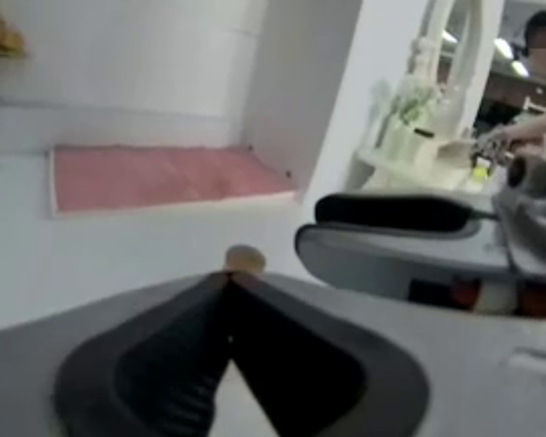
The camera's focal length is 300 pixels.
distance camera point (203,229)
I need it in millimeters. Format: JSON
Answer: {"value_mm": 538}
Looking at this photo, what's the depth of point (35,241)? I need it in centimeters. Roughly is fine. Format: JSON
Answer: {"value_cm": 37}
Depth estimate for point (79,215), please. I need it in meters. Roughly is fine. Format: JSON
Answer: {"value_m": 0.45}
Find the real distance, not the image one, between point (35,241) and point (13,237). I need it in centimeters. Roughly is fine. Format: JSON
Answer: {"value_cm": 3}
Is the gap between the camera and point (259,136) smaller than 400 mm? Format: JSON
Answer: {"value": false}
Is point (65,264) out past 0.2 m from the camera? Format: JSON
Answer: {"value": true}
